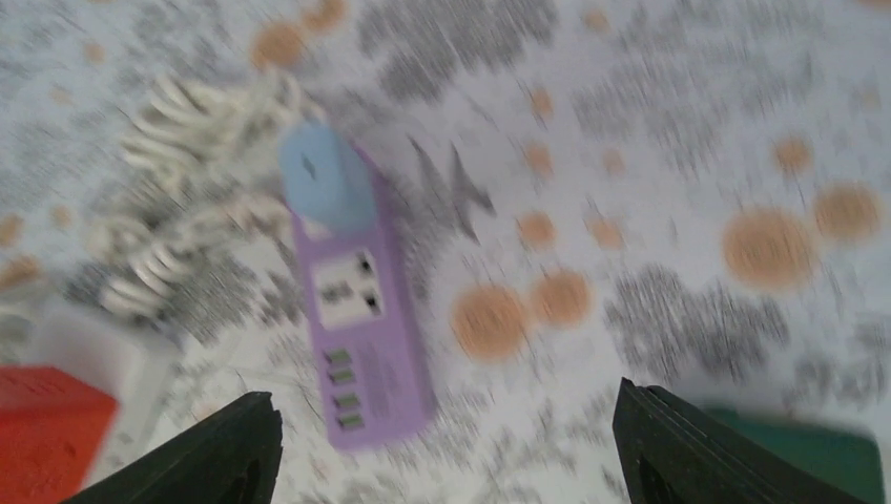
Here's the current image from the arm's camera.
To line the gripper up with the floral table cover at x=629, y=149, it needs to move 9.5 centimetres to the right.
Given the red cube and the purple power strip, the closer one to the gripper is the purple power strip.
To point straight at the floral table cover, the robot's hand shifts in its camera picture up.
